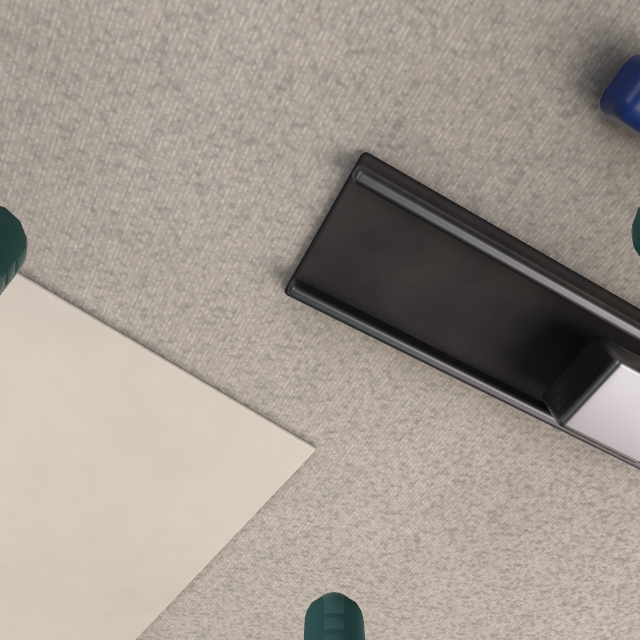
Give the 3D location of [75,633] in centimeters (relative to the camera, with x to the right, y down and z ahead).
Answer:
(-20.1, 25.8, 45.5)

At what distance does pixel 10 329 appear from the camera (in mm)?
326

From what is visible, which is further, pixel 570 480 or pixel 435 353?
pixel 570 480

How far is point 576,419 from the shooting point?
0.978 ft

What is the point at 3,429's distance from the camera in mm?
359

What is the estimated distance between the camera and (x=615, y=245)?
30.4 cm

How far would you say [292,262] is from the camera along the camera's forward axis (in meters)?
0.309

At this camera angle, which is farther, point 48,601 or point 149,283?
point 48,601

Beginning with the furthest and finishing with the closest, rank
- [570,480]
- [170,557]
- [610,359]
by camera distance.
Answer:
1. [170,557]
2. [570,480]
3. [610,359]

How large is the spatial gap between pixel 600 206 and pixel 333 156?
14.4 cm

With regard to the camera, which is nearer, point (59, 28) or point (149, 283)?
point (59, 28)

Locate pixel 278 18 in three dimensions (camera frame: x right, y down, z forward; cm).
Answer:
(-1.9, -13.9, 25.5)

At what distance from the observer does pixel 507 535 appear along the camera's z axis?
40.5 cm

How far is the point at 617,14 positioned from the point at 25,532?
48.1 centimetres

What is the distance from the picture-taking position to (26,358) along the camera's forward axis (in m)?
0.335

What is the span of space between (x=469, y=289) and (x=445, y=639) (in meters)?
0.322

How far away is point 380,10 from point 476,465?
0.281 metres

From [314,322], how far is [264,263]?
46 millimetres

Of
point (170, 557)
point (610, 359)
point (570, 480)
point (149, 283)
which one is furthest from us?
point (170, 557)

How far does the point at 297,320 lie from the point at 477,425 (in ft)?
0.455

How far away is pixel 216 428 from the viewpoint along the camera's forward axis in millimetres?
358

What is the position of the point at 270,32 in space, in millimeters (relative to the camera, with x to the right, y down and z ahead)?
(-23, -134, 258)

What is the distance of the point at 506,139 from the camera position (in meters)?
0.279
